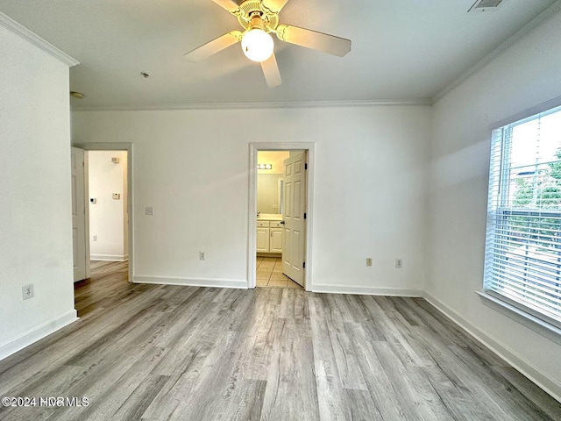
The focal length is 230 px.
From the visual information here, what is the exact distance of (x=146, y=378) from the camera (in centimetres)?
162

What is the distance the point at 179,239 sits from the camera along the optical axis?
3.48 meters

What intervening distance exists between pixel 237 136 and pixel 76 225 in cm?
276

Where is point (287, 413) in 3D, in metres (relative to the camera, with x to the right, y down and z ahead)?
(0.04, 1.17, 1.36)

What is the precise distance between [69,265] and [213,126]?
233cm

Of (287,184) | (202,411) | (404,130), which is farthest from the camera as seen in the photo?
(287,184)

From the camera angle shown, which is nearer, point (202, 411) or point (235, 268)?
point (202, 411)

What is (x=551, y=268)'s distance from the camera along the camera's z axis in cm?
159

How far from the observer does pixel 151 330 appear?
7.33 feet

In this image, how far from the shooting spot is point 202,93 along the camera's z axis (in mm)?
2980

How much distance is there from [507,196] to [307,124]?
2.26 meters

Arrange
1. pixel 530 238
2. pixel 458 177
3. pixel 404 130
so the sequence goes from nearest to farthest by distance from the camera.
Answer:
1. pixel 530 238
2. pixel 458 177
3. pixel 404 130

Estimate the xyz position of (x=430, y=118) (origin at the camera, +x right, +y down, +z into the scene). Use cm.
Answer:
(198, -121, 309)

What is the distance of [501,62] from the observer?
1982mm

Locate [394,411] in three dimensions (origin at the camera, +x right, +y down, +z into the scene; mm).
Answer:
(678, 1192, 1393)

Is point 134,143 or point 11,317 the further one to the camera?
point 134,143

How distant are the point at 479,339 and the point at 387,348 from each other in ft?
2.98

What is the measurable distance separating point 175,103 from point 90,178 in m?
2.91

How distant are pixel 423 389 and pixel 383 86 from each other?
2883 millimetres

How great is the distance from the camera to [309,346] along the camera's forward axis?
2018 millimetres

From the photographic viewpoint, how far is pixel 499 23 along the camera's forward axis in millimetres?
1726

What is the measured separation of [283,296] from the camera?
123 inches

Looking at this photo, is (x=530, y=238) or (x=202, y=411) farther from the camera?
(x=530, y=238)
